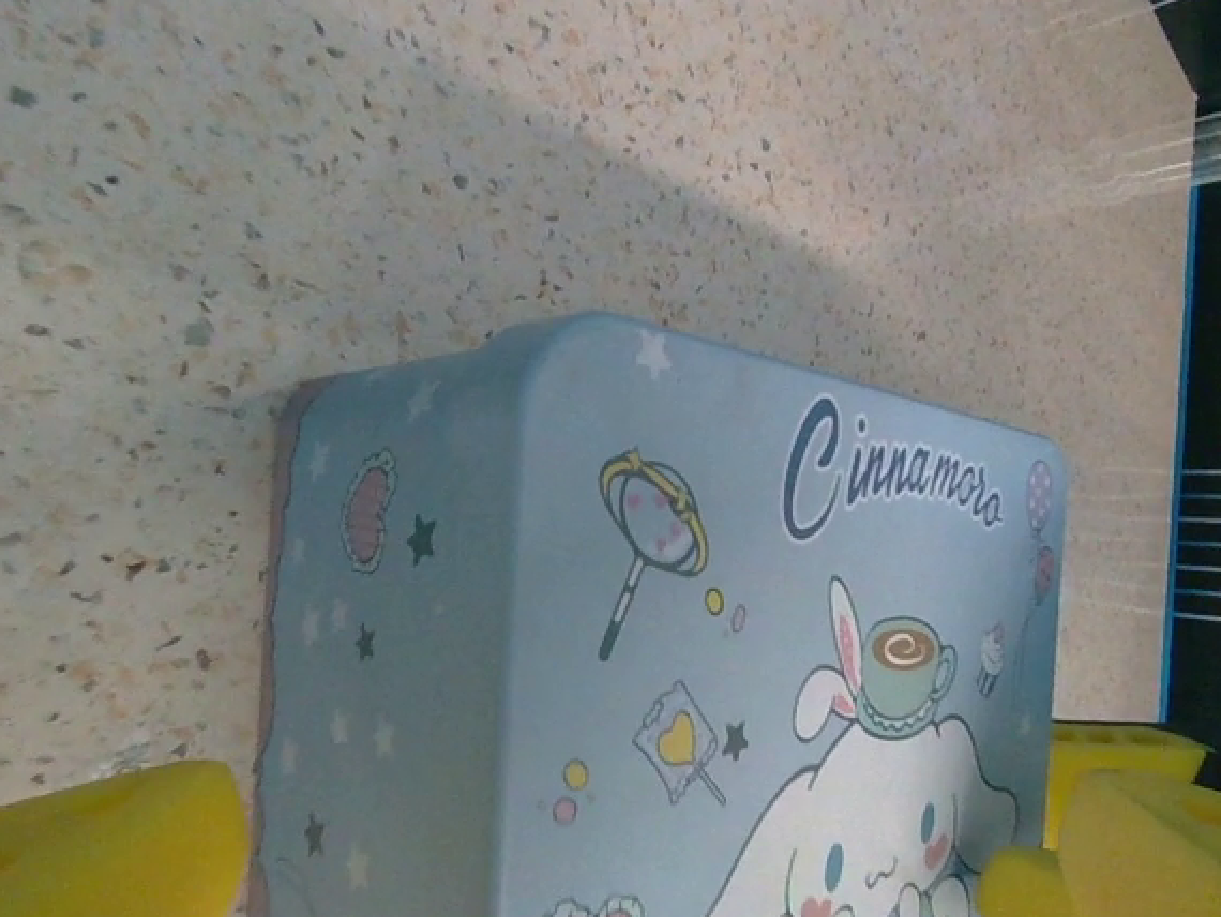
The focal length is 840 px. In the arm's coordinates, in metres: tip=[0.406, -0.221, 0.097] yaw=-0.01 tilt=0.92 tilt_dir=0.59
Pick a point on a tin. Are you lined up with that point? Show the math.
Tin: at (660, 630)
Going straight down, the gripper lands at: (585, 786)
Offset right in the image ≈ 0.012 m
Offset up in the image ≈ 0.018 m
Image right, in the arm's axes = (cos(yaw), sin(yaw)) = (cos(-0.01), sin(-0.01)) = (1.000, -0.010)
Image up, in the arm's axes = (-sin(yaw), cos(yaw)) = (0.010, 1.000)
Move = offset right * image right + offset up * image up = 0.012 * (1.000, -0.010) + 0.018 * (0.010, 1.000) = (0.012, 0.018) m
New position = tip + move = (0.406, -0.221) + (0.012, 0.018) = (0.418, -0.203) m
Length of the move = sqrt(0.012^2 + 0.018^2) = 0.022 m
Lined up (within 0.02 m)? 0.022 >= 0.02, so no
